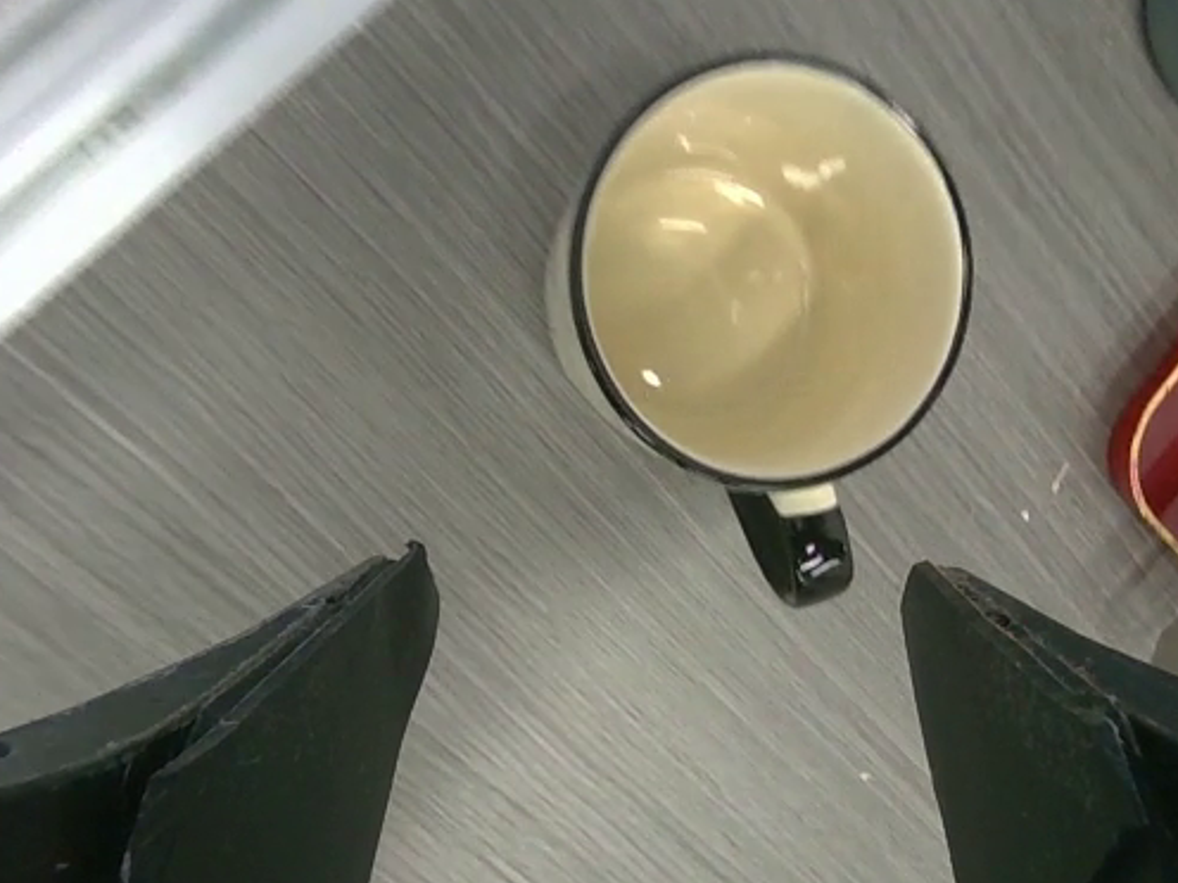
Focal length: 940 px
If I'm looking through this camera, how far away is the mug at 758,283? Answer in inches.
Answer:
10.8 inches.
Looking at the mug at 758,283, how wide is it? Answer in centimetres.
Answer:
I'd put it at 8.7 centimetres.
